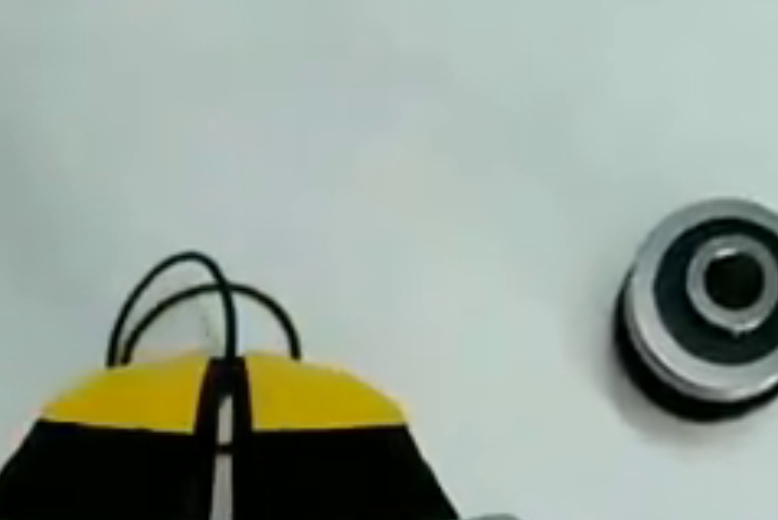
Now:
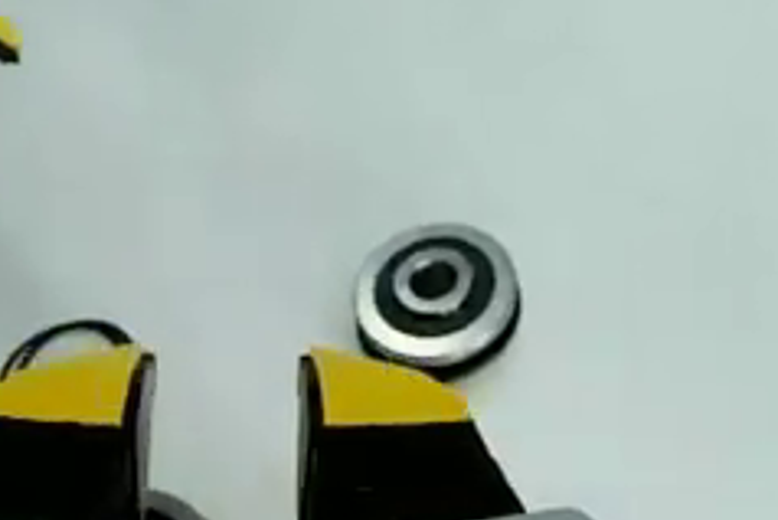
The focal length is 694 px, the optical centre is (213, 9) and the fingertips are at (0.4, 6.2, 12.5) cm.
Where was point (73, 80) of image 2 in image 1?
out of view
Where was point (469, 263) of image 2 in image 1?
[777, 263]
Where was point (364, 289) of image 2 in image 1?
[641, 281]
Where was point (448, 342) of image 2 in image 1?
[742, 373]
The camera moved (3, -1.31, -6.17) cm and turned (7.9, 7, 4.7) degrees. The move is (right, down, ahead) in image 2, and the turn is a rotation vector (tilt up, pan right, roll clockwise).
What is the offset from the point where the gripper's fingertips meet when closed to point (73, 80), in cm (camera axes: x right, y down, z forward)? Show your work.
Same point in image 1: out of view, so can't triangulate
Depth by eye ≈ 33.7 cm
Right of the camera = (x - centre x) × depth / focal length = (73 - 213) × 33.7 / 694 = -6.8 cm
Down from the camera = (y - centre y) × depth / focal length = (80 - 9) × 33.7 / 694 = 3.4 cm
From the fingertips = (right, down, depth) - fingertips = (-6.8, 3.4, 33.7) - (0.4, 6.2, 12.5) = (-7.2, -2.8, 21.2) cm
Would closing now pinch that exact spot? no
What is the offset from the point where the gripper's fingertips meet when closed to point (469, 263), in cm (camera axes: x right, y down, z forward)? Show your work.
Same point in image 1: (777, 263)
Lens distortion: too large to triangulate
Depth by eye ≈ 15.6 cm
Right of the camera ≈ 6.4 cm
Down from the camera ≈ 6.3 cm
From the fingertips = (right, down, depth) - fingertips = (6.4, 6.3, 15.6) - (0.4, 6.2, 12.5) = (6.0, 0.1, 3.1) cm
Would closing now pinch that exact spot? no
